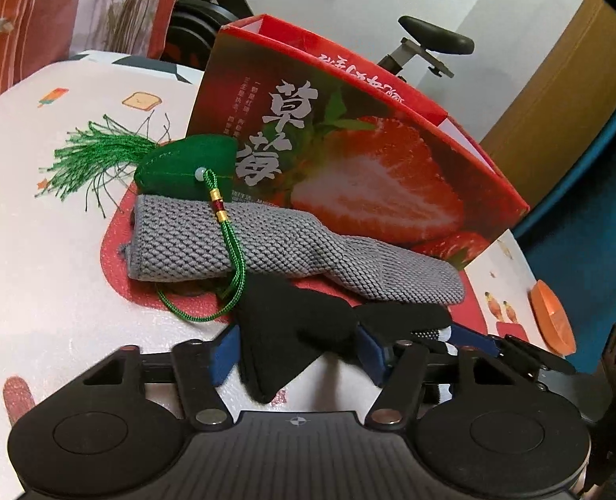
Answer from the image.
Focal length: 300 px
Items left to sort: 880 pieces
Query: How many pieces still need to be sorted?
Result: 880 pieces
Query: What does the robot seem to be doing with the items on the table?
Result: Sorting or picking up fabric items
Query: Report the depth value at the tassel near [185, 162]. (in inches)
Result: 6.1
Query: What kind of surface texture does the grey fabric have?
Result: A bumpy, knitted-looking texture
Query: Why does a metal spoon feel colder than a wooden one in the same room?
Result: Metal conducts heat away from your hand faster than wood does.
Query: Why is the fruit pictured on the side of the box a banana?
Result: The fruit pictured on the box is actually a strawberry, not a banana.
